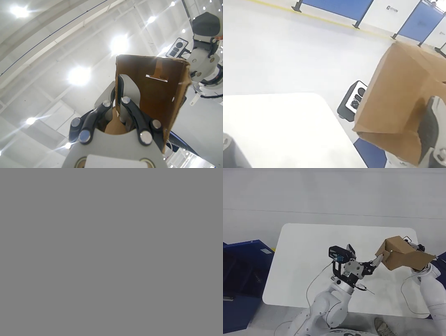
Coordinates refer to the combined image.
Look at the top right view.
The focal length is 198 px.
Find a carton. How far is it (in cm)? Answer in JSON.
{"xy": [406, 90], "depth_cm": 14.2}
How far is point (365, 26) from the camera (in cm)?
428.4
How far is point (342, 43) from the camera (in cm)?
316.1
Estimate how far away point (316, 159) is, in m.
0.555
